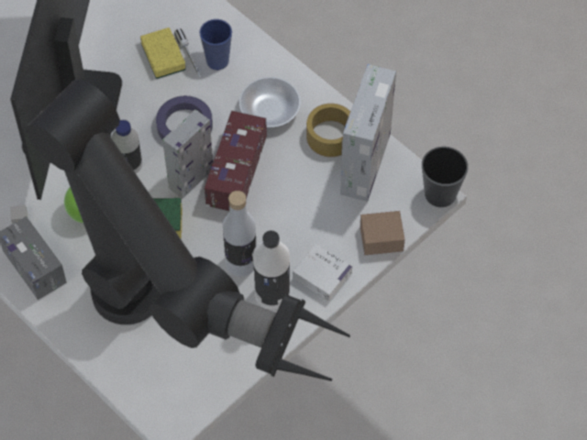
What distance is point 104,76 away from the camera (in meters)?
3.143

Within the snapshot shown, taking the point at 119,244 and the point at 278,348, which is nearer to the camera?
the point at 278,348

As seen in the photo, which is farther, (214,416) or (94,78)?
(94,78)

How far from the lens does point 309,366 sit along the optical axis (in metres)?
3.673

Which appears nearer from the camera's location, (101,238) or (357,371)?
(101,238)

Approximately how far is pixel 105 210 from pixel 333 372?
4.290ft

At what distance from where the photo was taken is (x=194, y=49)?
319.2 cm

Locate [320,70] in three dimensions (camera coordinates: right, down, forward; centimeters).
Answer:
(7.2, -39.7, 411.9)

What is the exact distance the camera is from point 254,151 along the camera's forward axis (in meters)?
2.982

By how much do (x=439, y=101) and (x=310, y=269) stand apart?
50.80 inches

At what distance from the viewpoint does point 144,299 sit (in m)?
2.852

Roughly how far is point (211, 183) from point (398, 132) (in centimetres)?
116.4

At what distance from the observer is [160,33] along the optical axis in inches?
125.14

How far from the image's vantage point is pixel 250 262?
9.468ft

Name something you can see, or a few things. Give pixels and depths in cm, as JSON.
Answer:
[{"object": "bottle", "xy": [271, 270], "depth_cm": 275.6}, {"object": "bowl", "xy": [271, 100], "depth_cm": 312.0}]

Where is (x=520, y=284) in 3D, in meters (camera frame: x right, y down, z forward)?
(0.553, 0.157, 3.786)

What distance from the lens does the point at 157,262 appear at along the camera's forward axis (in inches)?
97.29

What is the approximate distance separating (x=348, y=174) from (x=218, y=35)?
0.434m
